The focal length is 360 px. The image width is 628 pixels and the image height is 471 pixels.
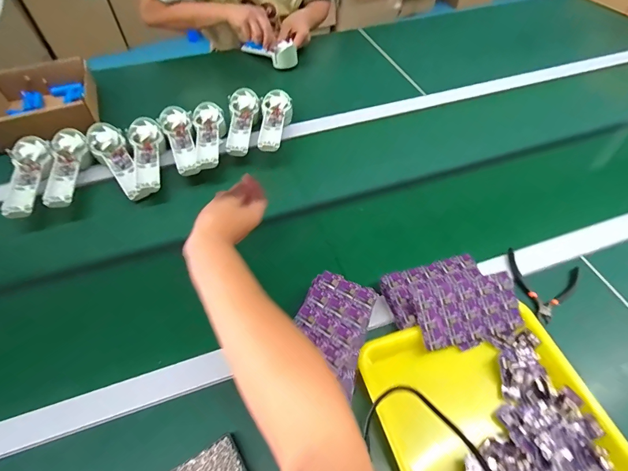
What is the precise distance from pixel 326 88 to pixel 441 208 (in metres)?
0.436

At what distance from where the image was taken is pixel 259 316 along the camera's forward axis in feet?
1.373

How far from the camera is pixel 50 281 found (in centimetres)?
55.3

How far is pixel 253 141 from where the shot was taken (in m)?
0.706

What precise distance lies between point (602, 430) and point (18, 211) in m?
0.865

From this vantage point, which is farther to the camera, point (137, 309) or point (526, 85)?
point (526, 85)

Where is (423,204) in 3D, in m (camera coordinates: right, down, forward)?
(0.201, -0.057, 0.652)

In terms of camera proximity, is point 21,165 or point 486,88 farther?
point 486,88

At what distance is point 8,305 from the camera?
1.817ft

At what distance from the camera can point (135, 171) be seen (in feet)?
2.161

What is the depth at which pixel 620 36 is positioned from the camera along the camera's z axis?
118.3cm

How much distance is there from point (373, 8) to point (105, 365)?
94.94 inches

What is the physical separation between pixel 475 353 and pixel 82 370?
63.6 cm

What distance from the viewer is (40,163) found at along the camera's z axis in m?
0.638

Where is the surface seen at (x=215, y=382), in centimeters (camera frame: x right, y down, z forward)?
(-12.5, 18.7, 45.4)

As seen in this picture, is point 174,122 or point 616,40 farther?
point 616,40

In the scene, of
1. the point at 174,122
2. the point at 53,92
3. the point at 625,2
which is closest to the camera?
the point at 174,122

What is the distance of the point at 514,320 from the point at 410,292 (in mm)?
140

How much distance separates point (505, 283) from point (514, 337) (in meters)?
0.073

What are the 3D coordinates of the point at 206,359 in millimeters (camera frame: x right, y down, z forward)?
(-140, 163, 469)

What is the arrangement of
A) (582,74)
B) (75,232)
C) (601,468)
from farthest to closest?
(582,74) > (75,232) > (601,468)

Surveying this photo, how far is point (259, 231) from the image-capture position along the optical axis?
0.595m

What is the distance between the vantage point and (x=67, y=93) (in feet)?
2.592
